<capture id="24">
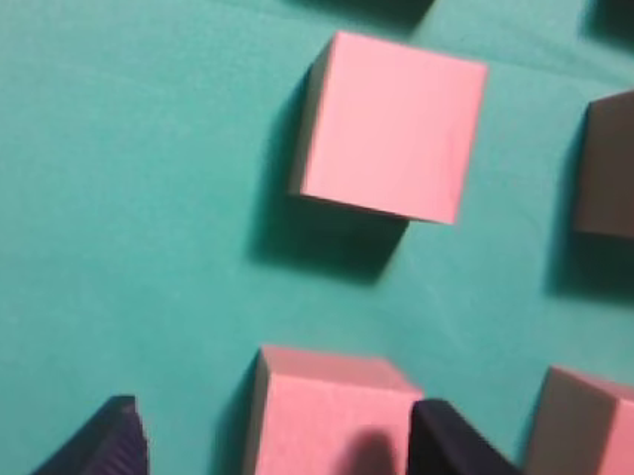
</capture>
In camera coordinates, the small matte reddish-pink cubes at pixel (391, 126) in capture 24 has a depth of 13.5 cm.
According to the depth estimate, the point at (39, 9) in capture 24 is 15.4 cm from the camera.
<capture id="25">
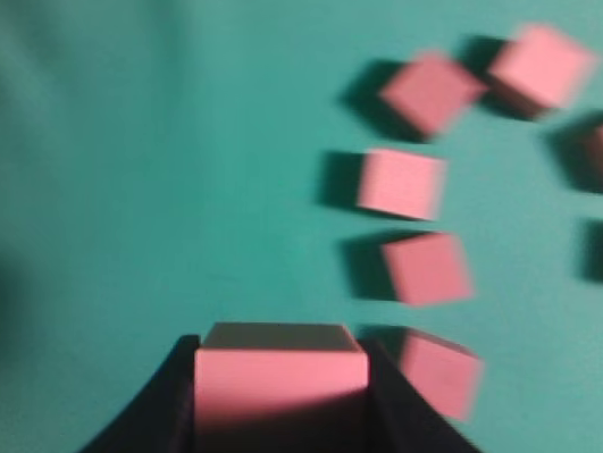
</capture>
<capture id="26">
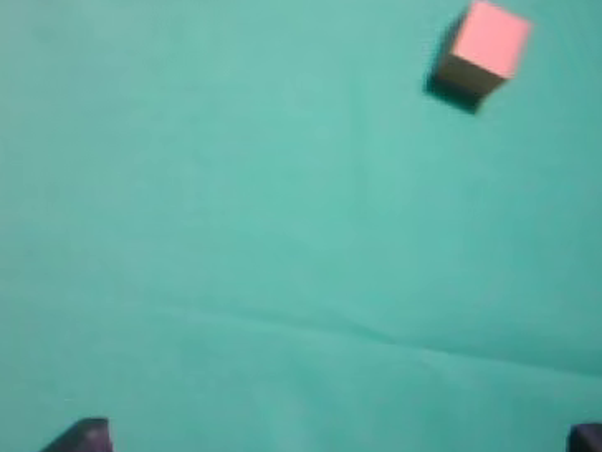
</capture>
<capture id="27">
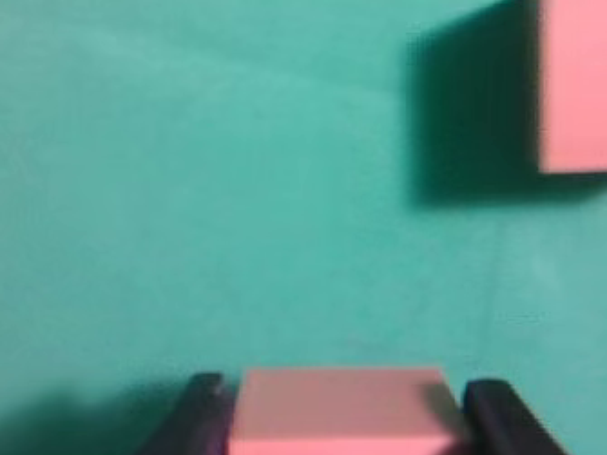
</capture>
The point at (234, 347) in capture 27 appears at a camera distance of 17.7 cm.
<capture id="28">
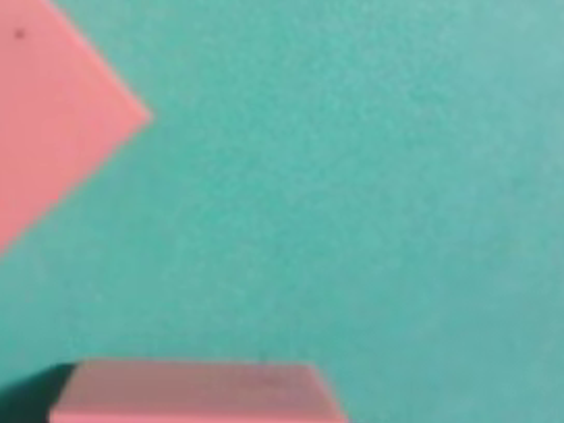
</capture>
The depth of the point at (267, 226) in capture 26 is 36.7 cm.
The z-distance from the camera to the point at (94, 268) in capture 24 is 15.8 cm.
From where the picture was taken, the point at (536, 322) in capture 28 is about 14.3 cm away.
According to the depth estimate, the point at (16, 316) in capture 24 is 15.7 cm from the camera.
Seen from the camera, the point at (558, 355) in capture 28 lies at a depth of 14.4 cm.
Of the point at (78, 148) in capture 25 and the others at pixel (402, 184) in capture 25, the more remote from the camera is the point at (78, 148) in capture 25.
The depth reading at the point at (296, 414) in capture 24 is 13.6 cm.
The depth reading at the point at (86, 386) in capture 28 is 11.8 cm.
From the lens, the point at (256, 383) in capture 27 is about 13.1 cm away.
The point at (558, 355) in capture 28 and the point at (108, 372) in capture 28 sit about 6.2 cm from each other.
